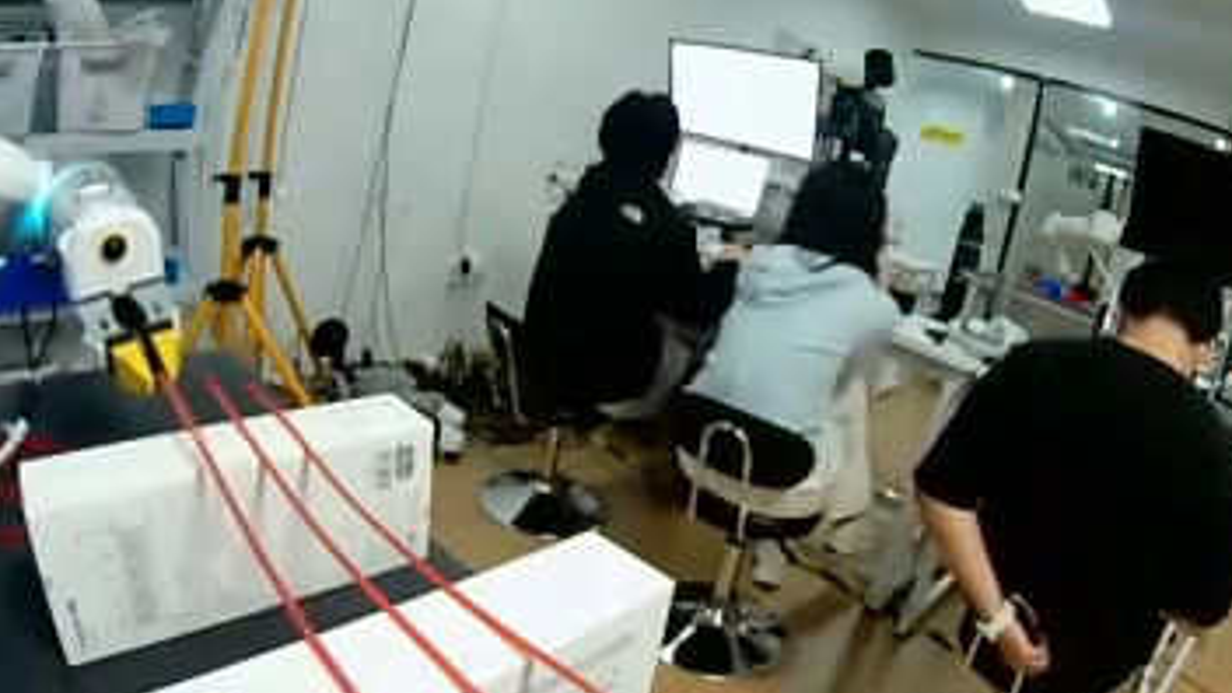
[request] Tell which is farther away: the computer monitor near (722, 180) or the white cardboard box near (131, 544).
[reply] computer monitor
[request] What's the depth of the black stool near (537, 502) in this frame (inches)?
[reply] 84.9
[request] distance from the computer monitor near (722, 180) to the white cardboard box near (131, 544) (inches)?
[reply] 97.2
